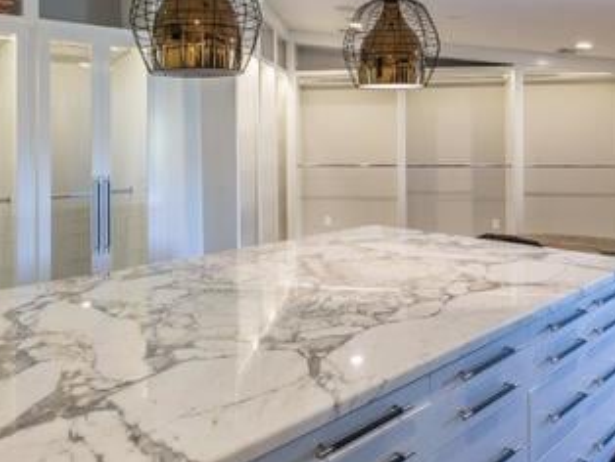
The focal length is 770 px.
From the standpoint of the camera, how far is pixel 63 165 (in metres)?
4.30

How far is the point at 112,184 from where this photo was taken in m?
4.60

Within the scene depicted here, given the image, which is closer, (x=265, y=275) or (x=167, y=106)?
(x=265, y=275)

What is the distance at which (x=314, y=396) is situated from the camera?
1.48 metres

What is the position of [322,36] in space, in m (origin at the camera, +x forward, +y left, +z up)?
(7.66, -0.14, 1.89)

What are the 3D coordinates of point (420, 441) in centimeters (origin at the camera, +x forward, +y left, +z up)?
(178, -26, -49)

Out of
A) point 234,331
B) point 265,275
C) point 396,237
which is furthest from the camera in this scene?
point 396,237

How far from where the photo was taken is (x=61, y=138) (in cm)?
427

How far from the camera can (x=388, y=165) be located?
8669 millimetres

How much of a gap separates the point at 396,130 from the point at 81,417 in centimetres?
755

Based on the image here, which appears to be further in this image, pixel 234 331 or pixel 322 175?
pixel 322 175

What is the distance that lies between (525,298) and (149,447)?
156cm

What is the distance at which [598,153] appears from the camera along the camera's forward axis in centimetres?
853

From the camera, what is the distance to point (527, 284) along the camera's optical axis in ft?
8.79

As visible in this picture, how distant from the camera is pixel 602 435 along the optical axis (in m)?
2.95

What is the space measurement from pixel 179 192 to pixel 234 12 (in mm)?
3204

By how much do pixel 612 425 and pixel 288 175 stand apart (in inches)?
225

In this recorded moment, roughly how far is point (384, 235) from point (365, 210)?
4797 millimetres

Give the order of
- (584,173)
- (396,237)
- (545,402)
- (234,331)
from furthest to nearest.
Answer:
(584,173) → (396,237) → (545,402) → (234,331)

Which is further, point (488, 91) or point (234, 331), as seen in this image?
point (488, 91)

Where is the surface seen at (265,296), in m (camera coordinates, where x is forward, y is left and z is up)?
(2.49, 0.14, -0.21)

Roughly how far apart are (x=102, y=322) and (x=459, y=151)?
23.2ft

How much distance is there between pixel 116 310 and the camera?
226cm
